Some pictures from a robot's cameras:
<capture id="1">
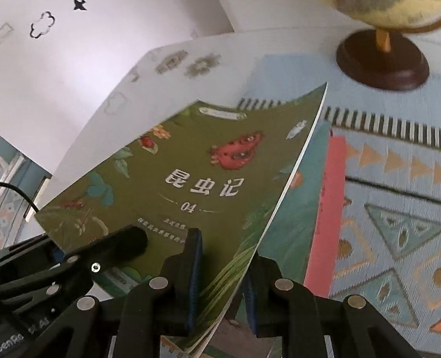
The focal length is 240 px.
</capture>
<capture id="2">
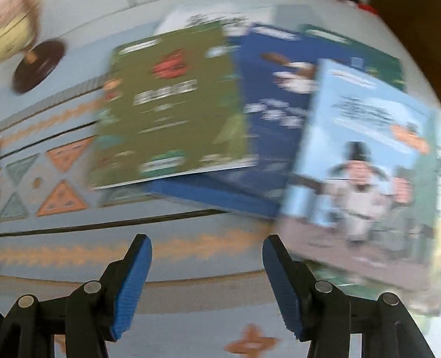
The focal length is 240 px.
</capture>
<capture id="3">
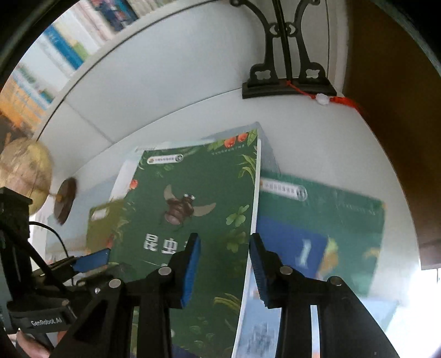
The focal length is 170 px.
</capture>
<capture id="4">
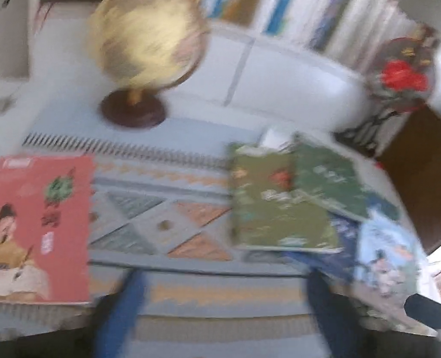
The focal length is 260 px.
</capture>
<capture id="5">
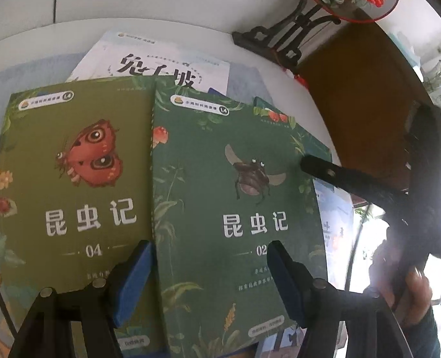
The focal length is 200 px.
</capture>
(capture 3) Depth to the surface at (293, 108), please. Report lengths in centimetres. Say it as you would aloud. twenty centimetres
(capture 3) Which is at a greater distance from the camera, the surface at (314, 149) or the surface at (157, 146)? the surface at (157, 146)
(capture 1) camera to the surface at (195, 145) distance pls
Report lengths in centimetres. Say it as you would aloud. twenty centimetres
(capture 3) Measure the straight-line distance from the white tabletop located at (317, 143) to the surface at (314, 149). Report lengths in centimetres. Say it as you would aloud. one centimetre
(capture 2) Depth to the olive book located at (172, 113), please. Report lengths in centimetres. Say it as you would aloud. twenty-four centimetres
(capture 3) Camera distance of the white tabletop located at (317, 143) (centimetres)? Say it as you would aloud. seventeen centimetres
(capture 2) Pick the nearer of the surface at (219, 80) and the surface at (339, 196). the surface at (339, 196)
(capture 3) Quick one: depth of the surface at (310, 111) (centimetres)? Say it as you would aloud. nineteen centimetres
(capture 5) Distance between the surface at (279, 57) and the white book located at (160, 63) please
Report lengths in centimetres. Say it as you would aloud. twenty-five centimetres
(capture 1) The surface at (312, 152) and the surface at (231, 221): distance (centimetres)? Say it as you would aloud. eleven centimetres
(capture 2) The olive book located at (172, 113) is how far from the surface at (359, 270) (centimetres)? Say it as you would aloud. twenty-three centimetres
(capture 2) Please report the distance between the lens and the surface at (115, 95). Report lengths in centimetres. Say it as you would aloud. twenty-six centimetres
